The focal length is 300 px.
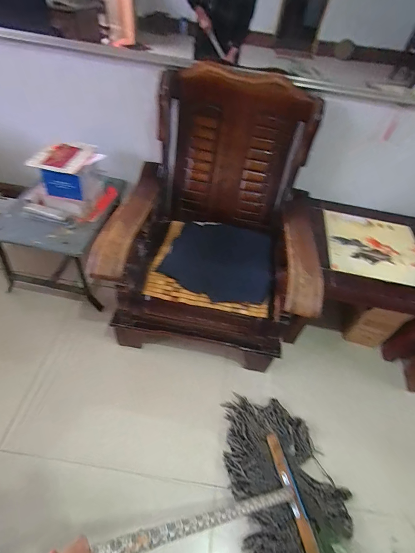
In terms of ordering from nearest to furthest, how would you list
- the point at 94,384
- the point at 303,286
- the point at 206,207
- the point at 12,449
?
the point at 303,286
the point at 12,449
the point at 94,384
the point at 206,207

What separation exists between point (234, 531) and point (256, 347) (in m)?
0.632

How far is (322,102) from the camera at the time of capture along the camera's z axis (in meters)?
1.168

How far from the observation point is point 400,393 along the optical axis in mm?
1441

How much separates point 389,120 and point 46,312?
1.815m

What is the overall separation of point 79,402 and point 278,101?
4.927ft

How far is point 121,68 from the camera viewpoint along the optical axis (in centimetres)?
133.7

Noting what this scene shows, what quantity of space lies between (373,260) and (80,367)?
139.0 centimetres

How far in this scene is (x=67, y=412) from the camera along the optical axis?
4.057 ft

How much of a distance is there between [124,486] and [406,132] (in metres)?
1.798

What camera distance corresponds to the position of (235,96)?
4.042 ft

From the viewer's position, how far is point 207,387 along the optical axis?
4.352 ft

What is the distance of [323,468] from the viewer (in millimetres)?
1180

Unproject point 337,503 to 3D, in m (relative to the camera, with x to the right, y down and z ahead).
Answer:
(0.471, 0.822, 1.084)

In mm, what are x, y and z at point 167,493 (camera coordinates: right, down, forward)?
(-139, 761, 1049)

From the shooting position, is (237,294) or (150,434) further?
(237,294)

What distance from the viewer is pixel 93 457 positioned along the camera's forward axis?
110.3 cm

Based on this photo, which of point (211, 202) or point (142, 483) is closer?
point (142, 483)

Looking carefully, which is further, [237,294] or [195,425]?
[237,294]

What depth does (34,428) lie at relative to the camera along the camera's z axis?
118.2 cm

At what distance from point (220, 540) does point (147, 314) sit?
2.684ft

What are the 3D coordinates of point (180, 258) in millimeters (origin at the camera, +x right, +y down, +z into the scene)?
(-114, -74, 1242)

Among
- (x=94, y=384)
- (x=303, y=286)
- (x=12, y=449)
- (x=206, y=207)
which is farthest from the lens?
(x=206, y=207)
